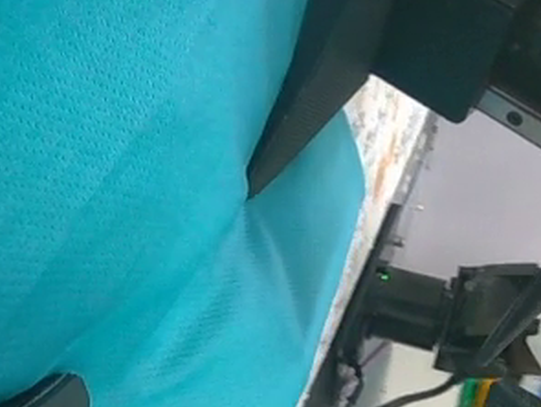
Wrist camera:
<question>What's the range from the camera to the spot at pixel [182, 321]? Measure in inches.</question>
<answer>7.3 inches</answer>
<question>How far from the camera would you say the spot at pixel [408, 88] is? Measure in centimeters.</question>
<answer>27.0 centimeters</answer>
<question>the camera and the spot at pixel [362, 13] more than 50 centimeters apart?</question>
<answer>no</answer>
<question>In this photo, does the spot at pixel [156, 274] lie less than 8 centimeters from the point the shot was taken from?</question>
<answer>no</answer>
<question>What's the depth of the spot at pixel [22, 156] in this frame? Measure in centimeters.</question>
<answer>11.7 centimeters</answer>
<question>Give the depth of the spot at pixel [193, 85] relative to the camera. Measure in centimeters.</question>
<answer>15.9 centimeters</answer>
